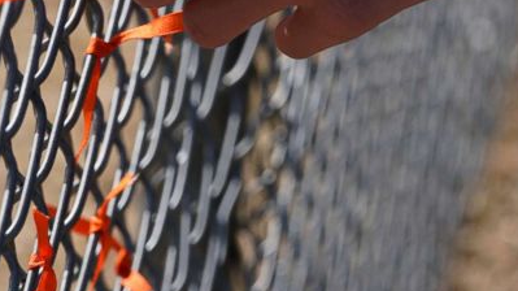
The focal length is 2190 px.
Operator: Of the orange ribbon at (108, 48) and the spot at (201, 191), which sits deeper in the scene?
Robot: The spot at (201, 191)
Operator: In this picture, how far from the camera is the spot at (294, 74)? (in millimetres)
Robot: 860 mm
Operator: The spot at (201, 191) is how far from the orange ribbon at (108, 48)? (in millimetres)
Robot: 171 mm
